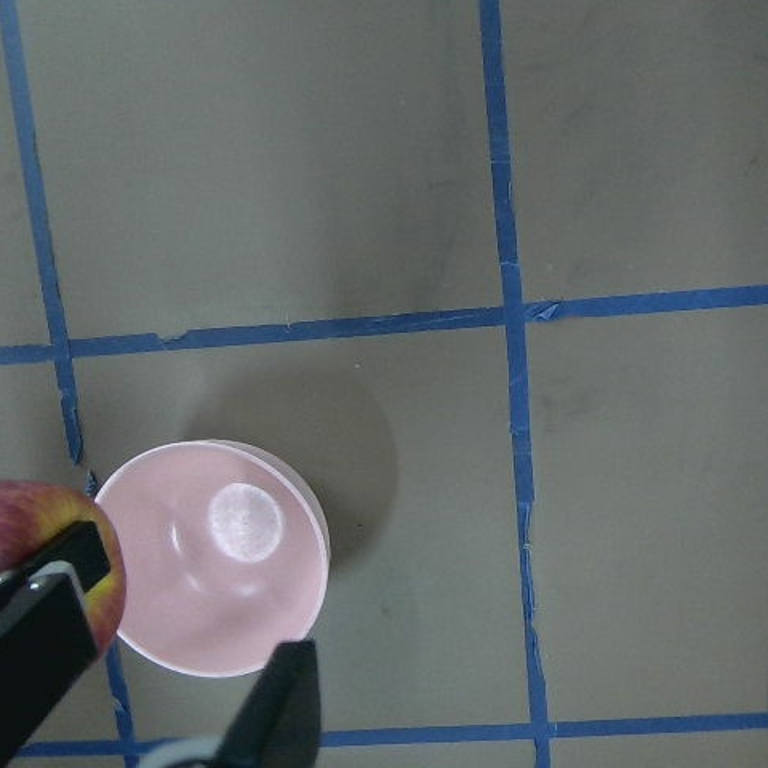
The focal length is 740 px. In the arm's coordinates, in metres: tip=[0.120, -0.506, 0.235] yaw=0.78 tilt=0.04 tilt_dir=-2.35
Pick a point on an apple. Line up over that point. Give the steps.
Apple: at (18, 516)
Where the gripper would land: (530, 449)
Offset right in the picture ≈ -0.169 m
Offset up in the picture ≈ 0.011 m, ignoring height (the point only appears below the landing spot because of the viewpoint)
Picture right, in the arm's axes = (cos(yaw), sin(yaw)) = (cos(0.78), sin(0.78)) = (0.711, 0.703)
Picture up, in the arm's axes = (-sin(yaw), cos(yaw)) = (-0.703, 0.711)
Move = offset right · picture right + offset up · picture up = -0.169 · (0.711, 0.703) + 0.011 · (-0.703, 0.711) = (-0.128, -0.111) m
New position = tip + move = (0.120, -0.506) + (-0.128, -0.111) = (-0.008, -0.617) m
Distance to move = √((-0.128)² + (-0.111)²) = 0.169 m
Lined up before the move (within 0.02 m)? 0.169 ≥ 0.02, so no
